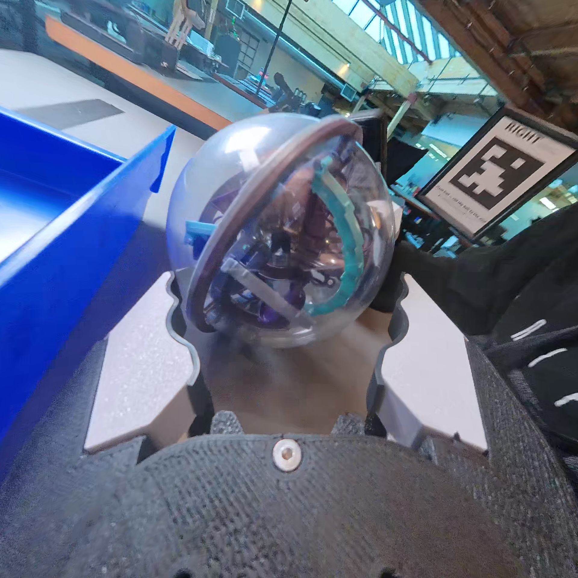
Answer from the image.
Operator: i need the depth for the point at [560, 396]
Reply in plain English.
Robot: It's about 24.9 centimeters away.
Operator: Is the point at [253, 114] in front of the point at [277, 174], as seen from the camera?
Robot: No
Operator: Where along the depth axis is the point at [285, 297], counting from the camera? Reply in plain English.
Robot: Close to 12.5 centimeters.
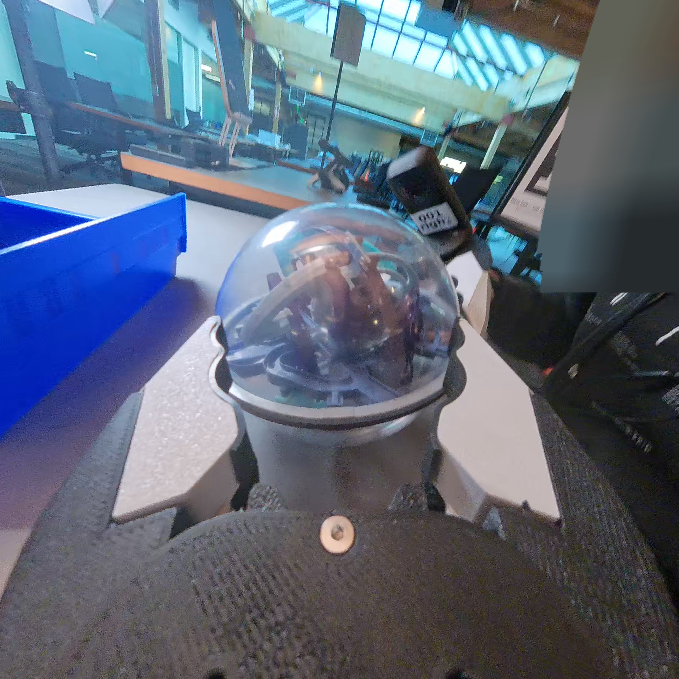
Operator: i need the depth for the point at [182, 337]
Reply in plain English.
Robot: It's about 27.4 centimeters away.
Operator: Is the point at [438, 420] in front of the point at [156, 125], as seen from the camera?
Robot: Yes
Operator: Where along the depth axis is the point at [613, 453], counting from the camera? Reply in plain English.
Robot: Close to 22.9 centimeters.
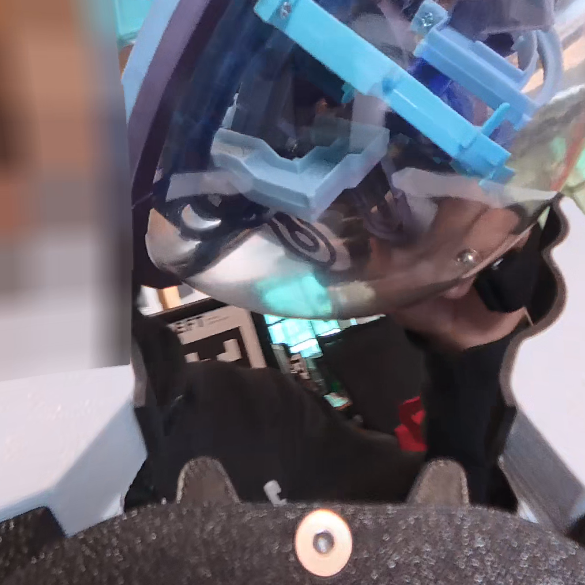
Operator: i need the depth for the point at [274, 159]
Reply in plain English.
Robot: It's about 9.2 centimeters away.
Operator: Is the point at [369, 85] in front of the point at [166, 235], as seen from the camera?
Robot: Yes
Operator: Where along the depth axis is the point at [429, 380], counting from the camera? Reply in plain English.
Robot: Close to 30.1 centimeters.
